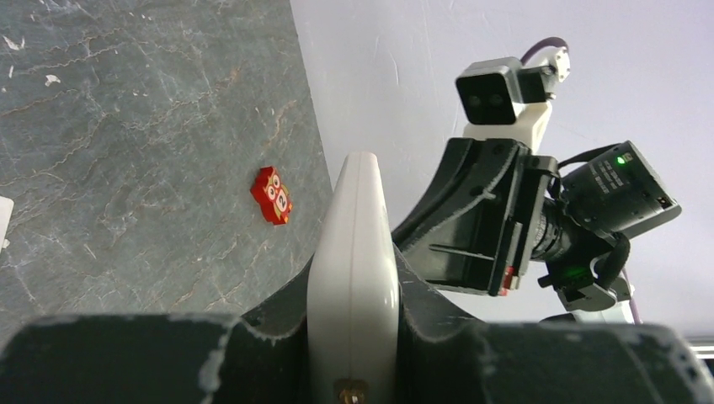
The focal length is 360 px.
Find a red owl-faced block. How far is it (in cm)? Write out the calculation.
Location: (269, 189)
Edges: (259, 171), (286, 223)
Size in pixels = √((286 − 259)² + (223 − 171)²) = 59 px
Actual size ≈ 7.6 cm
Distance from the camera = focal length × actual size / size in pixels = 360 × 7.6 / 59 = 46.4 cm
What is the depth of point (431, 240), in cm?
22.0
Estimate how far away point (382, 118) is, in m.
0.75
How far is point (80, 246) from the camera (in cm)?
23.7
